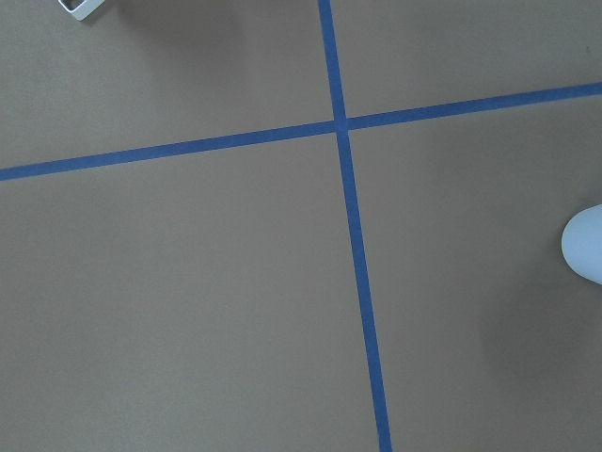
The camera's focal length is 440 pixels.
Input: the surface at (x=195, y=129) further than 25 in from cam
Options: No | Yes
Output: No
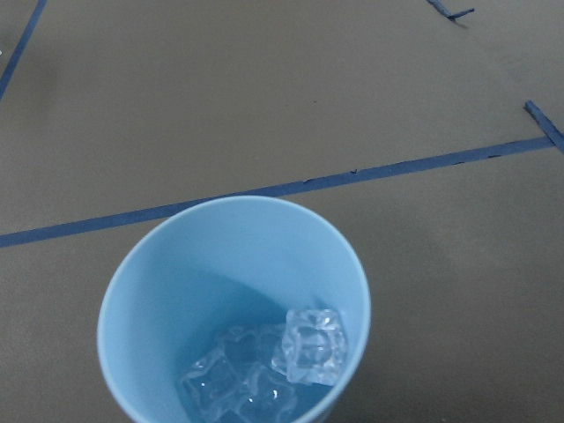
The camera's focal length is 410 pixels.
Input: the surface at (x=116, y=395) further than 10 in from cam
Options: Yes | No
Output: No
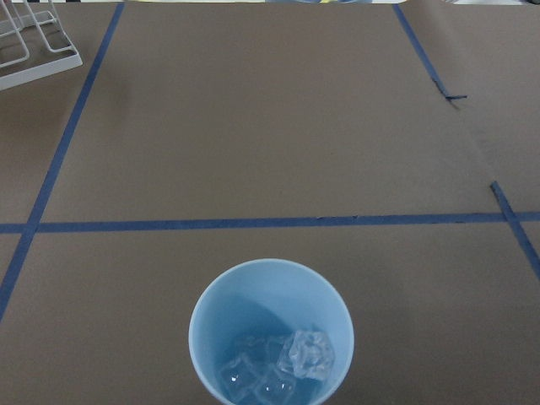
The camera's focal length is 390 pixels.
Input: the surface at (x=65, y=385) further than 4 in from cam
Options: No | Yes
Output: Yes
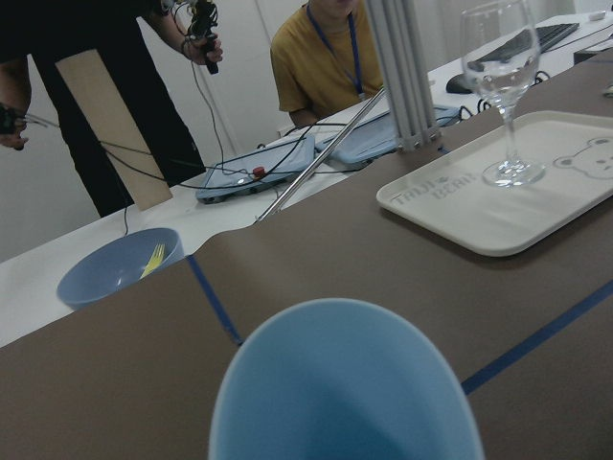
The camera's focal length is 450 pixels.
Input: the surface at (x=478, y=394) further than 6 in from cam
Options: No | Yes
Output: Yes
